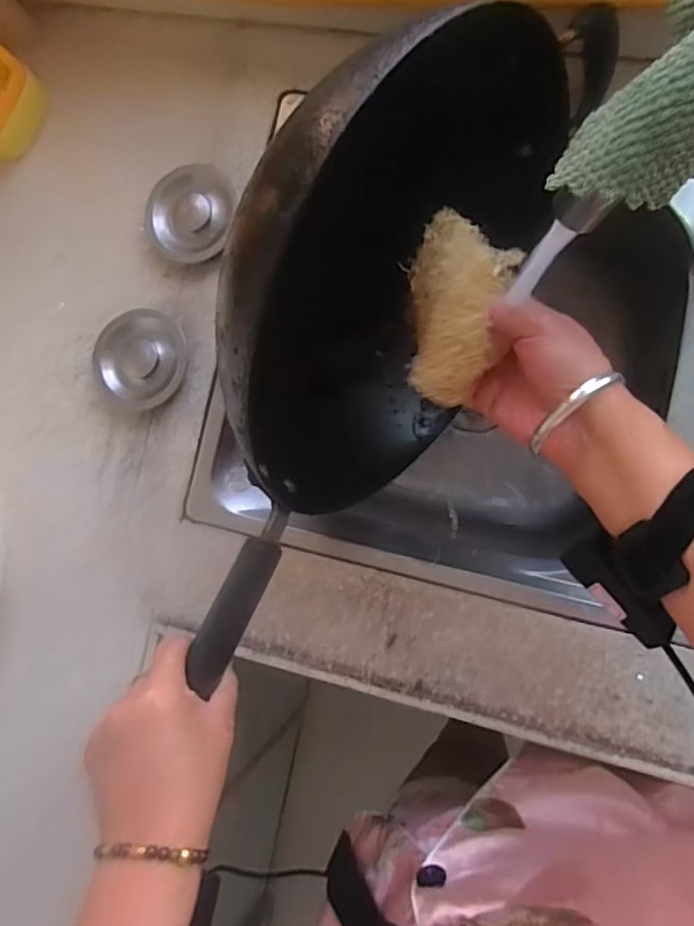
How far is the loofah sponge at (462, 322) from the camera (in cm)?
34.7
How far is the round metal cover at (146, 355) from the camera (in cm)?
52.1
